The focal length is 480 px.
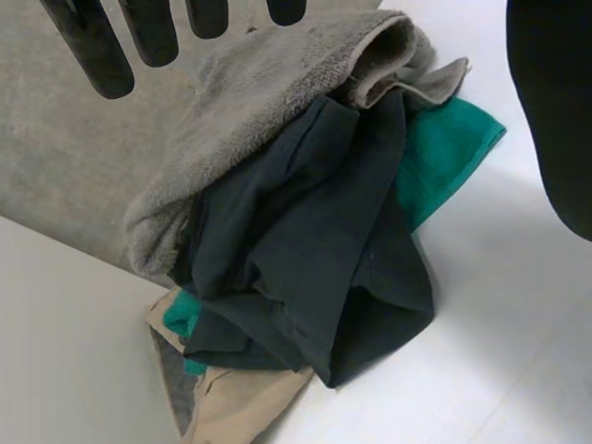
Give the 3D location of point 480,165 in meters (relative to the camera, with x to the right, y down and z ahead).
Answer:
(0.121, -0.037, 0.308)

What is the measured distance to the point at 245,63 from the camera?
1.343ft

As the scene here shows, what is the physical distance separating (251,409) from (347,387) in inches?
3.20

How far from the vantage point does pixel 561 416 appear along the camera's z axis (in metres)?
0.194

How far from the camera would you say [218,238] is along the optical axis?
36.3 centimetres

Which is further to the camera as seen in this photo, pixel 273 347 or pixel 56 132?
pixel 56 132

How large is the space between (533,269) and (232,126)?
217mm

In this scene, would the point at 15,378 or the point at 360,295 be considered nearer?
the point at 360,295

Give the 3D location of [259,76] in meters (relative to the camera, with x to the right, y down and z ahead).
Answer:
(-0.031, -0.120, 0.387)

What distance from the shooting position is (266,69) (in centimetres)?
38.1

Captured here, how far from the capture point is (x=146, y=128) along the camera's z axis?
0.668 meters

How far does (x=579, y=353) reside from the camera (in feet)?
0.655

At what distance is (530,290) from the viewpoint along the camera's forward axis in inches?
9.21

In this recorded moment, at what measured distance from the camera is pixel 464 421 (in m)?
0.233

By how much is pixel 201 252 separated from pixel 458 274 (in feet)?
0.669

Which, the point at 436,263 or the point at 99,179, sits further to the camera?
the point at 99,179

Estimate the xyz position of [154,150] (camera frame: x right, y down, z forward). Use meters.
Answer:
(-0.205, -0.104, 0.682)

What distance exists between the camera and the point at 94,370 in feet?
1.618

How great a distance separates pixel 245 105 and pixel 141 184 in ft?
1.247

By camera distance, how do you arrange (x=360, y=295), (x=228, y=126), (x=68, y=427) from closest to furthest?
(x=360, y=295) → (x=228, y=126) → (x=68, y=427)

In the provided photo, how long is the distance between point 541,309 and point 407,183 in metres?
0.133

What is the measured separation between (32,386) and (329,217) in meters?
0.319

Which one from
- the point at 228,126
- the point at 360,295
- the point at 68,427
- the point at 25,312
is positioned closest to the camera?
the point at 360,295
